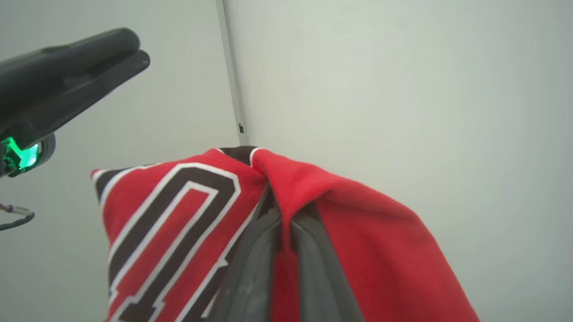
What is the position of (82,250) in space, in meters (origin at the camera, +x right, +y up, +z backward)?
(-0.476, -0.209, -0.565)

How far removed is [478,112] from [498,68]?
7.5 centimetres

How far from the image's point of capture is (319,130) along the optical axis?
2.267 ft

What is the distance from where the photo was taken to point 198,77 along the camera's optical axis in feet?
2.491

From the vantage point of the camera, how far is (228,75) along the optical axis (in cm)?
82.4

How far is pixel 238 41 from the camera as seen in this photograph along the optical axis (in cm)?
81.6

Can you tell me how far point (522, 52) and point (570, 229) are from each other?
30.5cm

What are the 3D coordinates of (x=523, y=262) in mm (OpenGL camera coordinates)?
(453, -193, -421)

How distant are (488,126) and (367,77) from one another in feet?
0.839

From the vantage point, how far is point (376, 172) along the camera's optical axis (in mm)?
600

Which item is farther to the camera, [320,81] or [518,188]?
[320,81]

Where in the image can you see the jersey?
(166, 216)

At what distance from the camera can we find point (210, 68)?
0.780 metres

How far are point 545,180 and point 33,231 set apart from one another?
0.978 metres

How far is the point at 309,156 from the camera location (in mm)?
742

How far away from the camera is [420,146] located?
0.511m

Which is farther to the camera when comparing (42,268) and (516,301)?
(42,268)

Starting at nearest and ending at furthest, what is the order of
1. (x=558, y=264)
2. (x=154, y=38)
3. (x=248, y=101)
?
1. (x=558, y=264)
2. (x=154, y=38)
3. (x=248, y=101)
